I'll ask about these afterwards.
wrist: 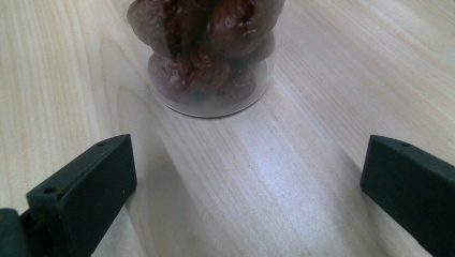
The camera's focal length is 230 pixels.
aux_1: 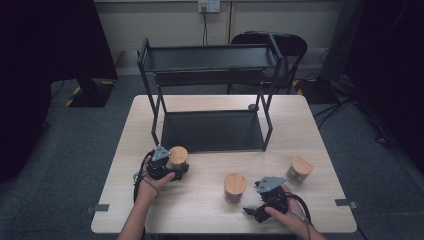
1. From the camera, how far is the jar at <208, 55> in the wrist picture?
8.2 centimeters.
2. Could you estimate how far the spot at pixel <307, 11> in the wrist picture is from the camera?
14.6 centimeters.
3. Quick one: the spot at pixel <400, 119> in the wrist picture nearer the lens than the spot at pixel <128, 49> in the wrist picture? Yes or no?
Yes.
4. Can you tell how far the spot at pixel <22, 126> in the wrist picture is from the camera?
10.8 centimeters.
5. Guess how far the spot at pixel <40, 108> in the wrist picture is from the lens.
11.2 centimeters.
